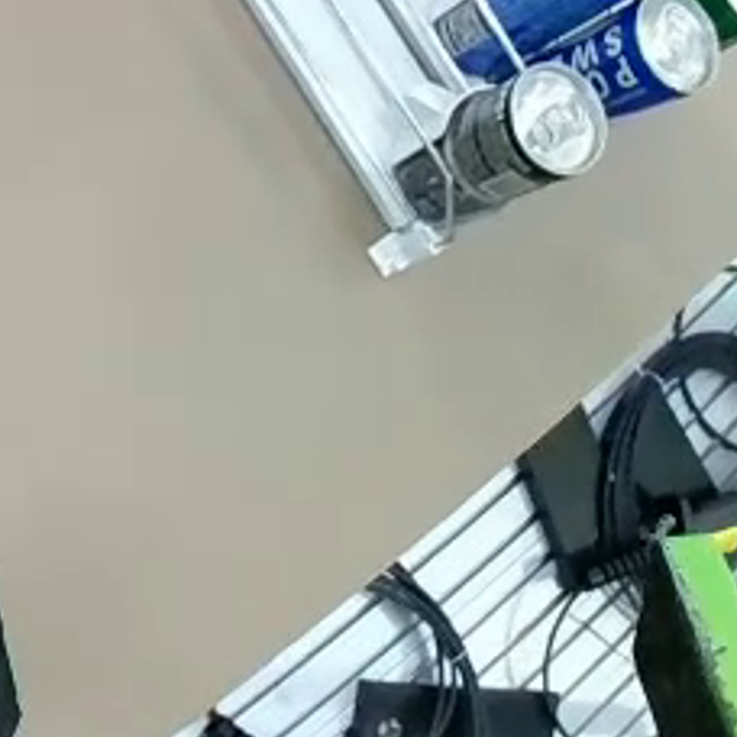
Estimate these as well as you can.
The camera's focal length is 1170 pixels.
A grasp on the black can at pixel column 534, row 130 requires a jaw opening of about 5.0 cm.
